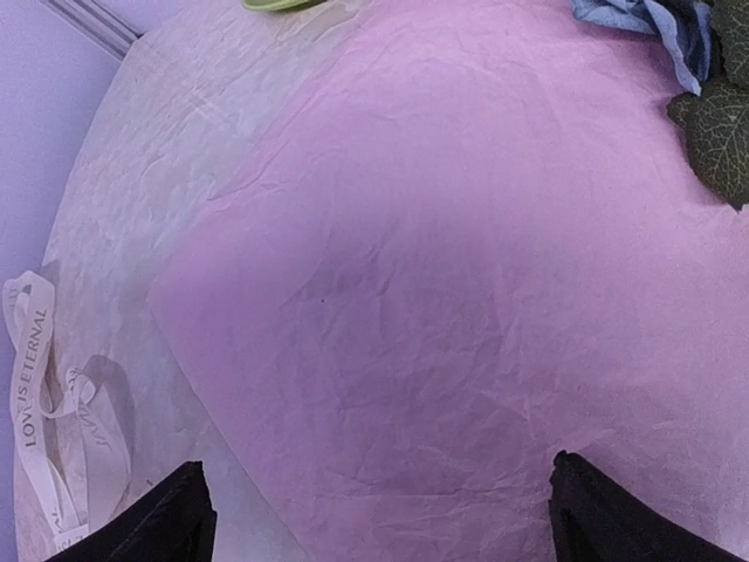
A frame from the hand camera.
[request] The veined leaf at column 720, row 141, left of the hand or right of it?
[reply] right
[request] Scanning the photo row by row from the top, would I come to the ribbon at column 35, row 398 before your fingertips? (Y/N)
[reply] Y
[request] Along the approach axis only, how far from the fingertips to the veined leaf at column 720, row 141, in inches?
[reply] 1.2 in
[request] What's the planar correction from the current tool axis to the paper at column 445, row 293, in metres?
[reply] right by 0.020 m, up by 0.029 m
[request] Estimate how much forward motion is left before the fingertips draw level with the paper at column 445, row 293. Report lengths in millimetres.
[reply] 49 mm
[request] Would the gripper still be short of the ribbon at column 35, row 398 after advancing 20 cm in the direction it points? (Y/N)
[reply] N
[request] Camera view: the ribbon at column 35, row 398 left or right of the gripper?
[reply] left
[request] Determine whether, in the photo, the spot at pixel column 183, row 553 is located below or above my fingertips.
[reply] below
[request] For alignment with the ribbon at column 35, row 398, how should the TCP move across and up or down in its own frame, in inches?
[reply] left by 9.8 in, down by 3.4 in
